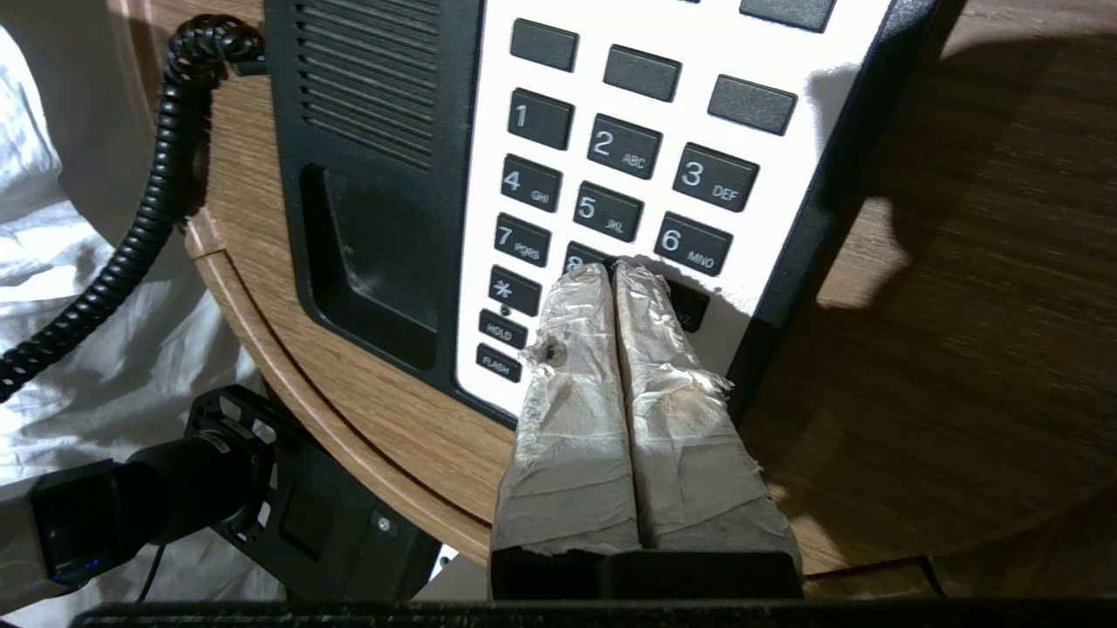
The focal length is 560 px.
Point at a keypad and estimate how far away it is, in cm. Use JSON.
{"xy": [622, 142], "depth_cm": 12.0}
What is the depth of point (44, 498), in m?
0.391
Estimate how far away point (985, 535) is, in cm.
15.2
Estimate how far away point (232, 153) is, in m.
0.239
